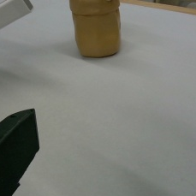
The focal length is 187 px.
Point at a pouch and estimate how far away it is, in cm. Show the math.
Location: (97, 27)
Edges: (74, 29), (120, 29)
Size in pixels = 120 - 74 = 46 px
Real size ~ 6.1 cm
Depth = focal length * real size / size in pixels = 187 * 6.1 / 46 = 24.8 cm
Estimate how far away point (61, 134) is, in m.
0.177
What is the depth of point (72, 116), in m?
0.192
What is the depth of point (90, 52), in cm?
25.9
